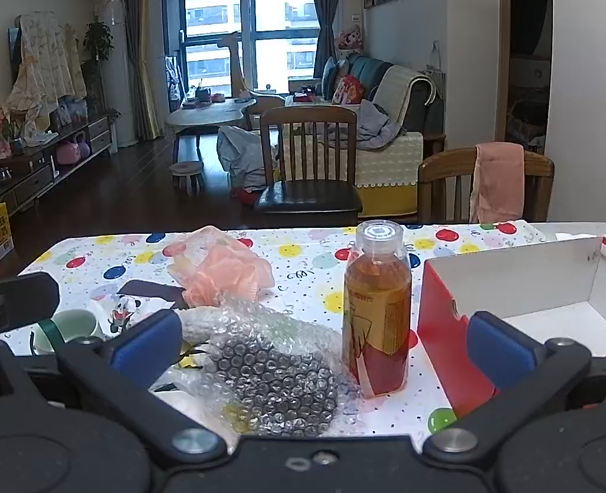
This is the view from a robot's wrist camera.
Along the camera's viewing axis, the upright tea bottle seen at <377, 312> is 40 centimeters out.
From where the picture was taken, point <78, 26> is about 377 centimeters away.
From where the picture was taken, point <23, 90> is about 292 centimeters away.
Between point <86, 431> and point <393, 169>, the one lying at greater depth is point <393, 169>.
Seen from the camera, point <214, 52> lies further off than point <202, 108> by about 81 centimeters.
